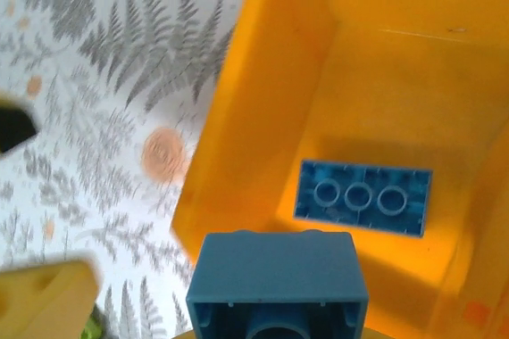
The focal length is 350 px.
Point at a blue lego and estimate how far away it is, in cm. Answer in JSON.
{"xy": [277, 301], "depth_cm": 6.3}
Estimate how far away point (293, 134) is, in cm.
19.7
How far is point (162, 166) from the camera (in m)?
0.254
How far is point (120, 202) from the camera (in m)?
0.271
